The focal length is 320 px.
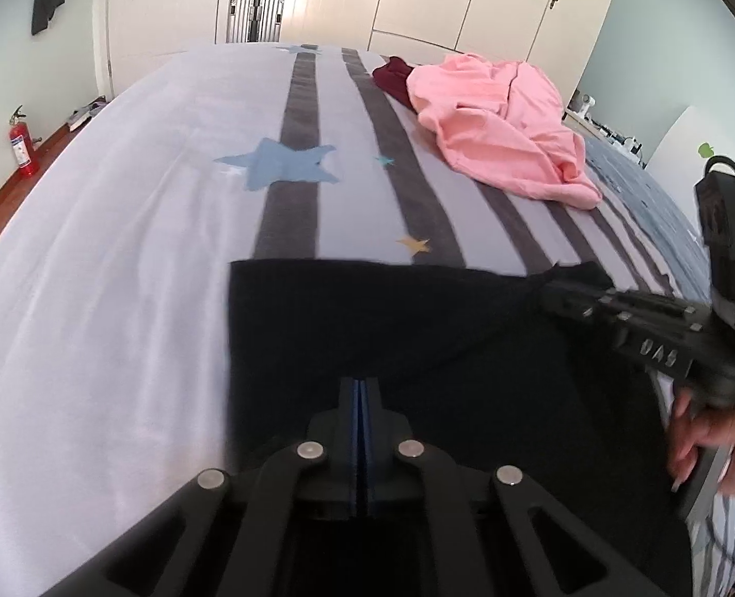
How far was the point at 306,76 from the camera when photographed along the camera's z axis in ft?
1.45

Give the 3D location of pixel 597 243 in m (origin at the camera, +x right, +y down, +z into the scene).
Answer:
(0.289, -0.070, 0.319)

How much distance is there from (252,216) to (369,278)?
0.327 ft

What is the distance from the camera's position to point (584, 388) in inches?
6.18

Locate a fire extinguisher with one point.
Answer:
[21,145]

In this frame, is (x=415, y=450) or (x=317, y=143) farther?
(x=317, y=143)

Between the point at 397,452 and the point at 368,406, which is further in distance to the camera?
the point at 368,406

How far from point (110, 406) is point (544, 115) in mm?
559

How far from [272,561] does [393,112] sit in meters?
0.46

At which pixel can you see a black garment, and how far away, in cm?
(362, 324), 15.5 cm

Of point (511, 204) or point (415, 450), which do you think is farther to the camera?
point (511, 204)

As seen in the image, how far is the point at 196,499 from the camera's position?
0.05 meters

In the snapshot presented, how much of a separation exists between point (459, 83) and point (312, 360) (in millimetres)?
453

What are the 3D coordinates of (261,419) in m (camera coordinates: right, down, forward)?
(-0.047, 0.054, 0.129)

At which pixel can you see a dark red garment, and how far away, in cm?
[393, 78], 42.5 cm

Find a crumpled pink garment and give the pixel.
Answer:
(501, 123)

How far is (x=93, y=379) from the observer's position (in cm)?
11.4

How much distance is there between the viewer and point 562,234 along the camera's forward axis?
30.1cm

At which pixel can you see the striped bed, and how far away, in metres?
[130,222], 0.179 metres

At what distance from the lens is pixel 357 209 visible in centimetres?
23.4

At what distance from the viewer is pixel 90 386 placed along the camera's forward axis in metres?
0.11

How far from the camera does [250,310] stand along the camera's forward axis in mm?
159
